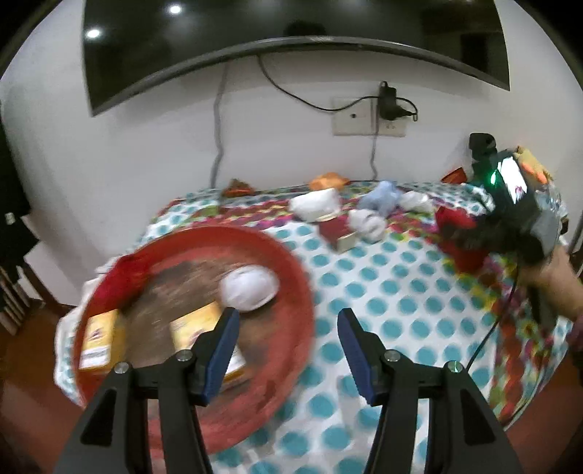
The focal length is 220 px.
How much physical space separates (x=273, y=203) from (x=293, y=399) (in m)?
0.359

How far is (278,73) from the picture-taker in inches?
13.50

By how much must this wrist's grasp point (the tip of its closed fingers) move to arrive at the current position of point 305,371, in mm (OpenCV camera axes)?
(17, 78, 59)

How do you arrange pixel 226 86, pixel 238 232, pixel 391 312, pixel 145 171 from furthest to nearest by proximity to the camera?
pixel 145 171
pixel 226 86
pixel 238 232
pixel 391 312

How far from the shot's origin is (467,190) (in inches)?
15.19

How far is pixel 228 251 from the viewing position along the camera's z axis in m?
0.340

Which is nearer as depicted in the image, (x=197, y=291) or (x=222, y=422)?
(x=222, y=422)

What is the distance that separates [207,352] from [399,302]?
0.743 ft

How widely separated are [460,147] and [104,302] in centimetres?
79.7

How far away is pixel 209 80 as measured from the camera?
0.343 m

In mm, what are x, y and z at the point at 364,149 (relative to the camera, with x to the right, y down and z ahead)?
(173, -230, 445)

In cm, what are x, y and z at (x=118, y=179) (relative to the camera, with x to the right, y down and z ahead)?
(-47.4, -20.1, 47.1)

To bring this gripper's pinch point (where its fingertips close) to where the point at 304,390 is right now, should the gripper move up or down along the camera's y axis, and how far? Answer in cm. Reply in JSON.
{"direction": "down", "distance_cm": 9.0}

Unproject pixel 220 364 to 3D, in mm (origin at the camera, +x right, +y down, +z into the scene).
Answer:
(-27, 46, 80)

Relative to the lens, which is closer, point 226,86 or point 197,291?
point 197,291

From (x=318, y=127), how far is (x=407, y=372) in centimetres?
46.9

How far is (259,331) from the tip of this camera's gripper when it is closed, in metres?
0.114

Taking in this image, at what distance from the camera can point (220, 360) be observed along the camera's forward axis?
0.265 ft

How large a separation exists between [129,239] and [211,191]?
1.226 ft

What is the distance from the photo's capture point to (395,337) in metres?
0.202

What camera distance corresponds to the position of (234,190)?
1.603 ft

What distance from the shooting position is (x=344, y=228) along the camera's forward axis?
0.311 metres

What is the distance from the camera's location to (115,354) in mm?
188

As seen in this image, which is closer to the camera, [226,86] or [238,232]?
[238,232]

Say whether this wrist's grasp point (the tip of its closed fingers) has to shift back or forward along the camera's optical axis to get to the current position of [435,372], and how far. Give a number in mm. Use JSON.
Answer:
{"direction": "back", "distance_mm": 66}

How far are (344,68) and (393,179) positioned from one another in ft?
0.948

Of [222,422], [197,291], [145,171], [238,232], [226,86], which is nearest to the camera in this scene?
[222,422]
